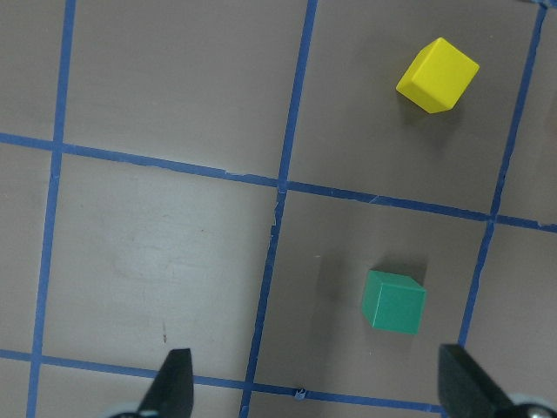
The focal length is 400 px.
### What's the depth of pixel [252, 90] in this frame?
0.430 m.

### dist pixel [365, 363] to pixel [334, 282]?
0.107 m.

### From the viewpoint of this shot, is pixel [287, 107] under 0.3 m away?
No.

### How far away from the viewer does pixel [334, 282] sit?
0.463 m.

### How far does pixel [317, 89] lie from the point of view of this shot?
0.433 m.

